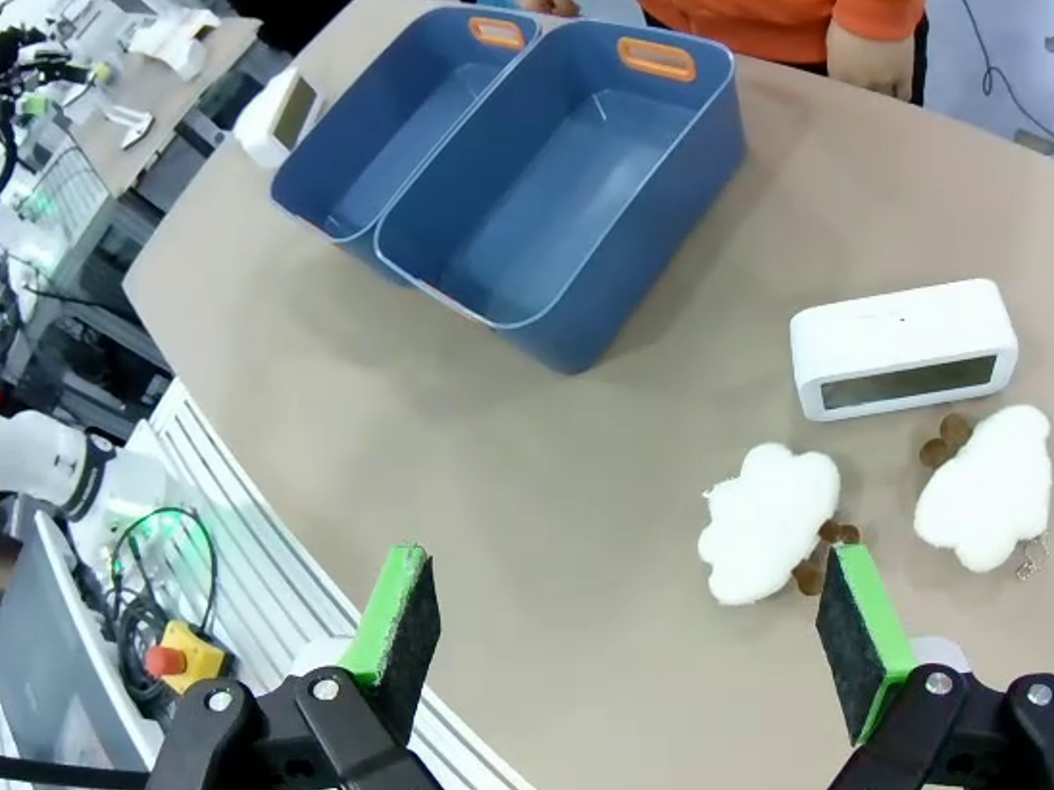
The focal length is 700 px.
In the camera view, does sliding the smiling plush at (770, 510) away from the plush cloud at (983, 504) mean moving it left or right?
=> left
Suppose the lens faces north horizontally: is the white digital clock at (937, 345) more to the east or west of the image centre?
=> east
Treated as a south-up map, would the plush cloud lie to the north of the white digital clock?
=> yes
If the arm must approach the white digital clock from the side without crossing over the smiling plush in the image, should it come from the left or right?
=> right
